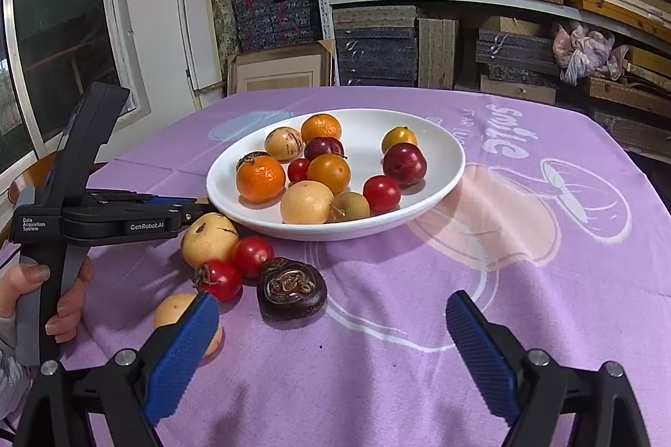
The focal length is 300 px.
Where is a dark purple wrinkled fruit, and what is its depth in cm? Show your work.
Pixel: (291, 289)
Edges: (257, 289), (326, 289)
Span in the image = 326 - 257 = 69 px
Real span ≈ 4.2 cm
Distance from the camera = focal length · real span / span in the image = 300 · 4.2 / 69 = 18.3 cm
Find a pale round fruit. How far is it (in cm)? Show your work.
Pixel: (305, 202)
Edges: (281, 202), (333, 202)
Span in the image = 333 - 281 = 52 px
Real span ≈ 4.1 cm
Distance from the camera = focal length · real span / span in the image = 300 · 4.1 / 52 = 23.7 cm
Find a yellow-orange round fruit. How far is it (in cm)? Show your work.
Pixel: (319, 124)
Edges: (301, 129), (340, 125)
Span in the image = √((340 - 301)² + (129 - 125)²) = 39 px
Real span ≈ 4.6 cm
Distance from the camera = focal length · real span / span in the image = 300 · 4.6 / 39 = 35.4 cm
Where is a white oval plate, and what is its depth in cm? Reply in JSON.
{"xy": [366, 128], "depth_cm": 38.1}
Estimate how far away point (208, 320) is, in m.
0.094
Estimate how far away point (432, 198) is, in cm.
20.8
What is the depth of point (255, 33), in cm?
149.1
